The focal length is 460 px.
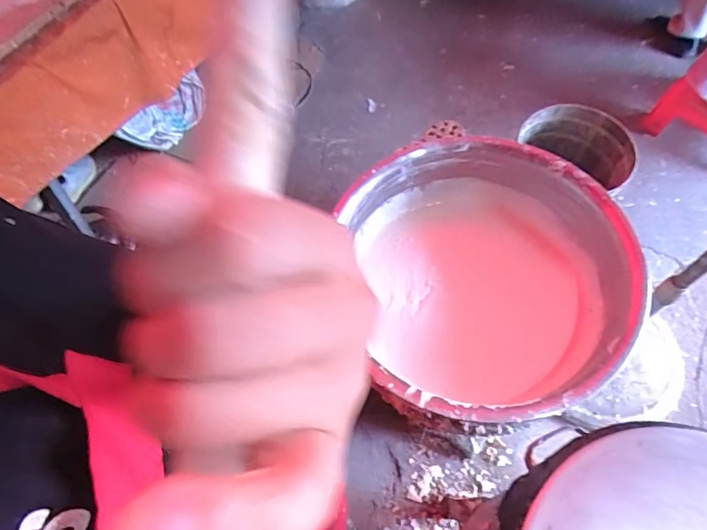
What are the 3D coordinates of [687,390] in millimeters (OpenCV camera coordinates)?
(1002, 377, 1389)

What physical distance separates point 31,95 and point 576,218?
1.131 m

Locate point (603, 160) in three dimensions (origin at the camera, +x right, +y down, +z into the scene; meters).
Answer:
(0.743, -0.309, 1.376)

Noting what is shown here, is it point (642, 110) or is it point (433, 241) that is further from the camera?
point (642, 110)

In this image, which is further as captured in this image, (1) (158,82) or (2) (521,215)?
(1) (158,82)

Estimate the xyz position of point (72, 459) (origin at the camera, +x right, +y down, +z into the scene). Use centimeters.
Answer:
(-13.6, 9.4, 22.5)

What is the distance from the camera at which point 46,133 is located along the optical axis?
1.015 meters

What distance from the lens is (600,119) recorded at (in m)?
1.318

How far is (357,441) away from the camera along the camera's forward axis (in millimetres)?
1345

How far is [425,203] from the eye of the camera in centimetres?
99.1

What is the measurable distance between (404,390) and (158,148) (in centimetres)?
154.7

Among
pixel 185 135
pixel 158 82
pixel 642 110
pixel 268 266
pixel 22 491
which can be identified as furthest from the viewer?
pixel 642 110

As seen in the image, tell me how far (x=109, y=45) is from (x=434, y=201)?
2.666ft

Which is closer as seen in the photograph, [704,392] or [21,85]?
[21,85]

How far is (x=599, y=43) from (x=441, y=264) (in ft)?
7.061

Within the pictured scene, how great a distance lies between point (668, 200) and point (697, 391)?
2.627ft

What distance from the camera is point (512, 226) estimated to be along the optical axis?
952 mm

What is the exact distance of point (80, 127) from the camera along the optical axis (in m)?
1.058

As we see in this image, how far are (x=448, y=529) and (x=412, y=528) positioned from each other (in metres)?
0.093

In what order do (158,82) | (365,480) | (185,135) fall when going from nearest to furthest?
(158,82)
(365,480)
(185,135)

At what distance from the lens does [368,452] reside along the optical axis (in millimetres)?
1336

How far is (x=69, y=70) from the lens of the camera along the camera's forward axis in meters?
0.988

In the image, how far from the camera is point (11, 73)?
0.937m
